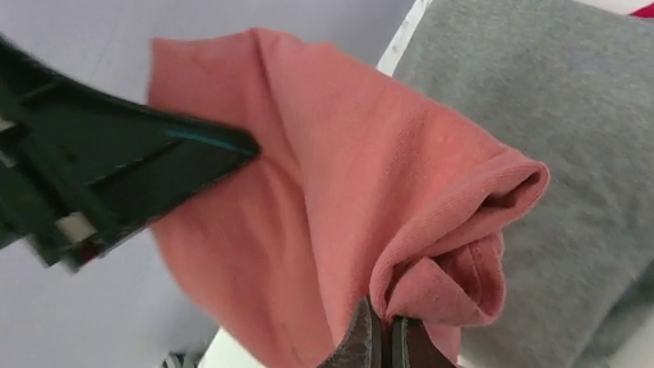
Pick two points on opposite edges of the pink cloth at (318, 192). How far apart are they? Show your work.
True size: about 12.5 cm
Edge pixels: (241, 342), (380, 74)
Size in the image = sqrt((380 - 241)^2 + (342 - 74)^2) = 302 px
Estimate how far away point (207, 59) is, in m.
0.23
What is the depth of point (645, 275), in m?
0.29
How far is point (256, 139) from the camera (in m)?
0.24
